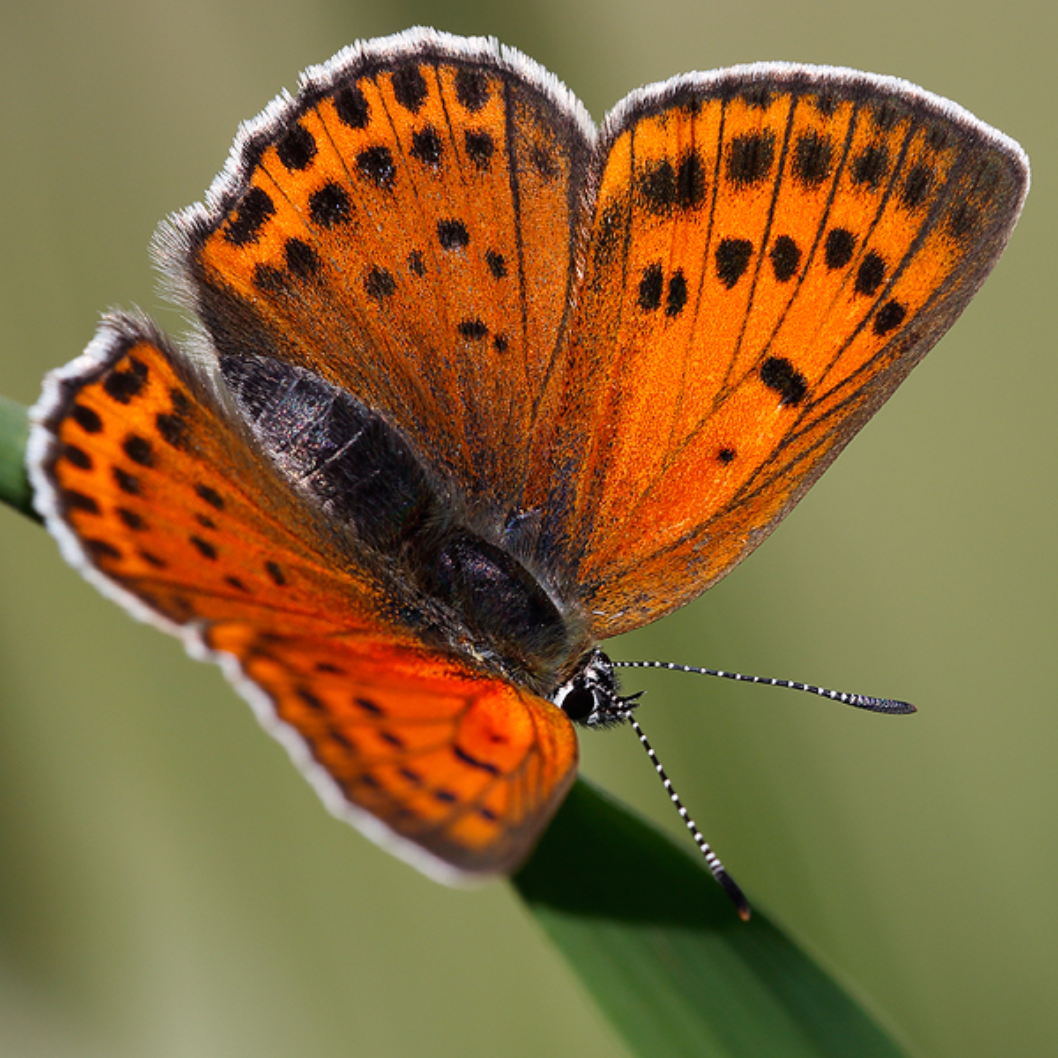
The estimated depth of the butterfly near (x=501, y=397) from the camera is 4cm.
